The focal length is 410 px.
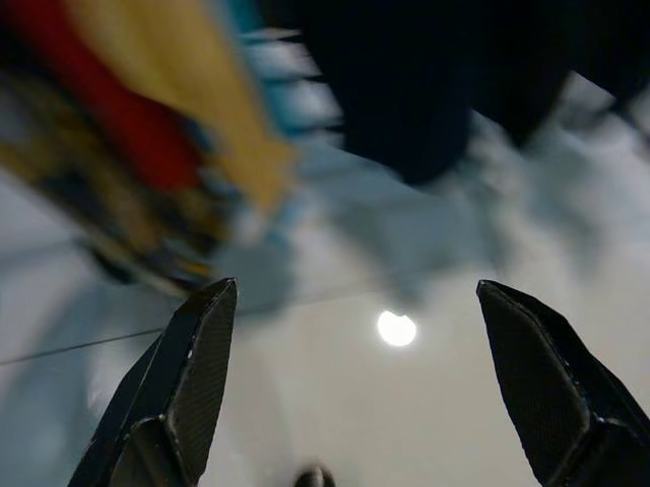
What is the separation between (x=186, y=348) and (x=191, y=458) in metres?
0.02

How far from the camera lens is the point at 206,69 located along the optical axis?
24.3cm

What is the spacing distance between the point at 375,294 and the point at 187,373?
0.72m

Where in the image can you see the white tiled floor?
[335,397]

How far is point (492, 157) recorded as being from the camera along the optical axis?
33.84 inches

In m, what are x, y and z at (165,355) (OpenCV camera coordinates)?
(-0.030, 0.022, 0.076)

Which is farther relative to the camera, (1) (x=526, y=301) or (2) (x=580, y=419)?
(1) (x=526, y=301)

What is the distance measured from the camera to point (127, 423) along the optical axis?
6.4cm

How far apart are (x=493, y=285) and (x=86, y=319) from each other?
875mm

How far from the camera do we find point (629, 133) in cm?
85.2

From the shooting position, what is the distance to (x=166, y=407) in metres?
0.07

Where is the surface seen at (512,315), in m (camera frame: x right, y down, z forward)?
(0.044, 0.019, 0.096)

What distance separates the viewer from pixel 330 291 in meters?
0.78

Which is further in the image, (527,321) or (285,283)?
(285,283)

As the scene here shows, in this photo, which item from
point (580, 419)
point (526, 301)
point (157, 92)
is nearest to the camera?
point (580, 419)

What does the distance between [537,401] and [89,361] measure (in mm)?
878

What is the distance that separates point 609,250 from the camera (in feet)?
2.53

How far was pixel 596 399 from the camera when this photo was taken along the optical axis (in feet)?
0.22
